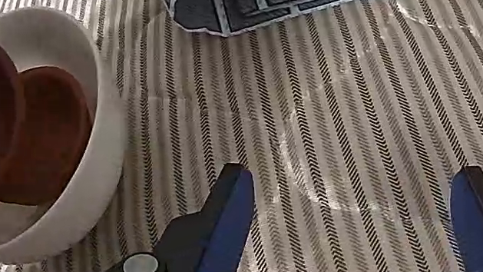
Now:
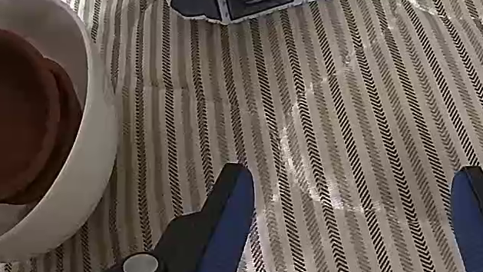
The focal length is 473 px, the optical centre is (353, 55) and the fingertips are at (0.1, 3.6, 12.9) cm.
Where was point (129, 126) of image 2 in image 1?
[135, 134]
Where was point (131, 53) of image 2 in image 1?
[136, 64]
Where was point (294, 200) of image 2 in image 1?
[293, 202]
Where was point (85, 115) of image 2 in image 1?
[95, 124]
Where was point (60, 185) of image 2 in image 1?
[71, 191]
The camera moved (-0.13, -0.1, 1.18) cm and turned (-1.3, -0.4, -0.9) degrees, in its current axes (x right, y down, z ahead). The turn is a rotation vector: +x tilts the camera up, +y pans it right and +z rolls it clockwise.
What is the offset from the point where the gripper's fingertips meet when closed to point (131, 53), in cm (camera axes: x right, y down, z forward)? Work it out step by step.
In image 1: (136, 64)
Lens distortion: too large to triangulate
Depth ≈ 23.2 cm
Right of the camera ≈ -11.8 cm
Down from the camera ≈ -0.1 cm
From the fingertips = (right, down, depth) - fingertips = (-11.8, -0.1, 23.2) - (0.1, 3.6, 12.9) = (-11.9, -3.7, 10.3) cm
Between the fingers? no
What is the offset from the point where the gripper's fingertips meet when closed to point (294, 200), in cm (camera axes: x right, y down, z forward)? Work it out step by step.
In image 1: (293, 202)
Lens distortion: small
Corrected for the turn = (293, 202) rotated by (1.3, 0.4, 0.9) degrees = (295, 189)
Parallax in y = 189 - 200 = -11 px
Pixels from centre = 189 - 55 = 134 px
Depth = (focal length × move down - pixels from centre × move ahead) / parallax = (473 × (-0.1) - 134 × 1.18) / (-11) = (-47.3 - 158.12) / (-11) = -205.42 / (-11) = 18.7 cm
Right of the camera ≈ -2.4 cm
Down from the camera ≈ 5.9 cm
From the fingertips = (right, down, depth) - fingertips = (-2.4, 5.9, 18.7) - (0.1, 3.6, 12.9) = (-2.5, 2.3, 5.8) cm
Between the fingers? no
